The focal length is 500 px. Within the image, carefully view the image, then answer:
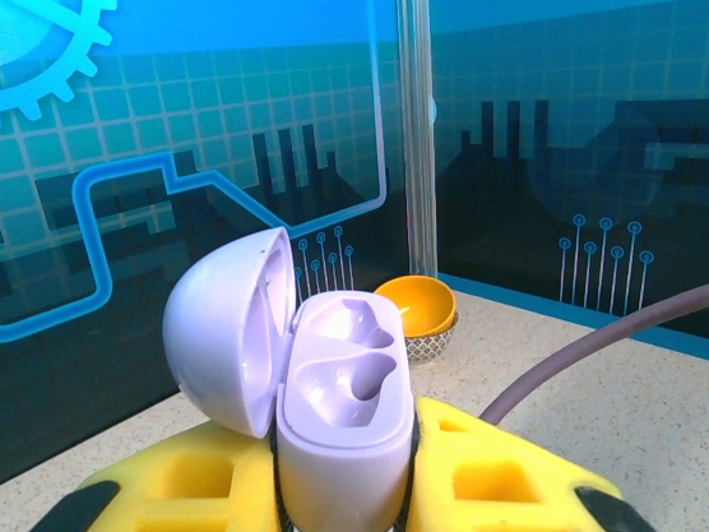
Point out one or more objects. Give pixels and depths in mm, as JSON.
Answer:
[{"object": "pale purple charging case", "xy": [344, 456], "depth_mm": 64}]

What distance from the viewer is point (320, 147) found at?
73.0 centimetres

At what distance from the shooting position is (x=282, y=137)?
67.7 cm

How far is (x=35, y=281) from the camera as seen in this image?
0.49 meters

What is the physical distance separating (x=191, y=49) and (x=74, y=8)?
0.13 metres

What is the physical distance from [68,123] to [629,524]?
22.16 inches

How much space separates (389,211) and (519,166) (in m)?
0.23

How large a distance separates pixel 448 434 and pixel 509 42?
0.75 m

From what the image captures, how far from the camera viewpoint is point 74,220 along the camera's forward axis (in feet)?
1.66

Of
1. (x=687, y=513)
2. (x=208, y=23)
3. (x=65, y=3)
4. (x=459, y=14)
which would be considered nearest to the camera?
(x=687, y=513)

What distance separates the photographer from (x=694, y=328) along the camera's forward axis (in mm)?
665

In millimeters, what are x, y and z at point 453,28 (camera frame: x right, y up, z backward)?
(154, 369, -761)

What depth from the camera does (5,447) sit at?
1.639 ft

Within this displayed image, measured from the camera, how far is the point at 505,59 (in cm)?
72.1

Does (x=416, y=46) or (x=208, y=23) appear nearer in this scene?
(x=208, y=23)

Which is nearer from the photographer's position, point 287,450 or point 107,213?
point 287,450

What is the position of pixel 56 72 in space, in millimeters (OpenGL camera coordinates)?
(-293, 191, -469)

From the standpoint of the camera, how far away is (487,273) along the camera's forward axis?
869mm
